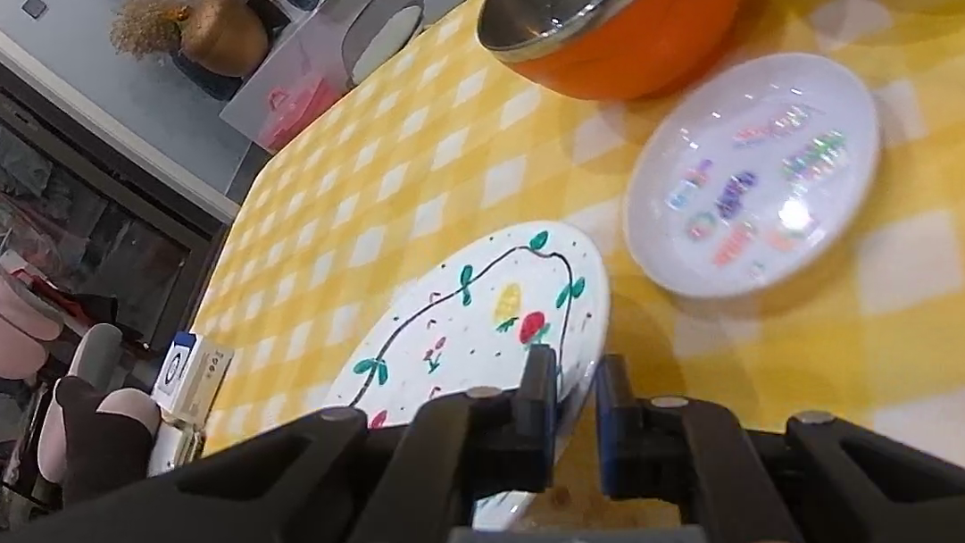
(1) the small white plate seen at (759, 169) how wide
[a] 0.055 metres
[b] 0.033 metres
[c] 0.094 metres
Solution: c
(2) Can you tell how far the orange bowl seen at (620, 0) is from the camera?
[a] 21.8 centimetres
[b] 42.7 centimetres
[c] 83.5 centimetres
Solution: a
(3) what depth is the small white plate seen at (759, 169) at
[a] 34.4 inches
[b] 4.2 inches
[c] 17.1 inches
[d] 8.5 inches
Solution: d
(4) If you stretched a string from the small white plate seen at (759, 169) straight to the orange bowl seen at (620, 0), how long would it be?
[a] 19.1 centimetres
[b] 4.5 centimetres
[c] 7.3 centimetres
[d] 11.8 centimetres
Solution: c
